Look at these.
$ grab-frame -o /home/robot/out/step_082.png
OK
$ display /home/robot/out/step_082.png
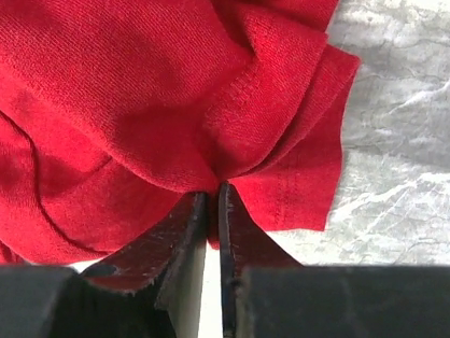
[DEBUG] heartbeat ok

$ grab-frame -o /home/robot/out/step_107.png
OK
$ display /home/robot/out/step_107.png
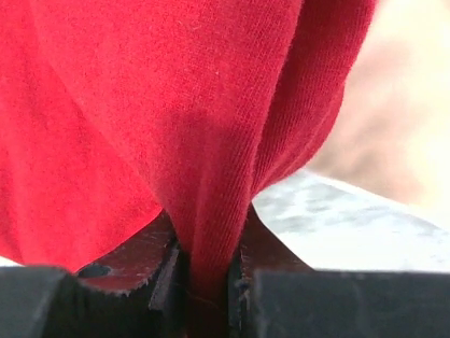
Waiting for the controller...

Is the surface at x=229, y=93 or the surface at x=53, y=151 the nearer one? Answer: surface at x=229, y=93
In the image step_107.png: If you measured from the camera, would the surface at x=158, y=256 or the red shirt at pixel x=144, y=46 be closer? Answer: surface at x=158, y=256
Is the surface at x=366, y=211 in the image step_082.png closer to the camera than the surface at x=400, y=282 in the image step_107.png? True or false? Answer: False.
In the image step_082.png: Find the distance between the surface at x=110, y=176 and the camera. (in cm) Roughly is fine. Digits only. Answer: 15
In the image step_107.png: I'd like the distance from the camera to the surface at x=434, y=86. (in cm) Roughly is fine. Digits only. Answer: 20
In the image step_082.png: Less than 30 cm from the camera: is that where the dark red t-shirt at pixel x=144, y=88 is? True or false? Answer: True.
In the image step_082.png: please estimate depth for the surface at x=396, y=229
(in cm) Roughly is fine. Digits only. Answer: 18
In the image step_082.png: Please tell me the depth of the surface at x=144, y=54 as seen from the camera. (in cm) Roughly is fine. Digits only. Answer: 12
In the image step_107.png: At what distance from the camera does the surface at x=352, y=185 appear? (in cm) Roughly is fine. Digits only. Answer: 22
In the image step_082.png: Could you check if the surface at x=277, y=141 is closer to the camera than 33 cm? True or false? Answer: True.
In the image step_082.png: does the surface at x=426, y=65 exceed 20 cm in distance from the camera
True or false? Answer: False.
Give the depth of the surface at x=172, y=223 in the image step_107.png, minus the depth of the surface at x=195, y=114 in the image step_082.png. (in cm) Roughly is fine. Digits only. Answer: -4
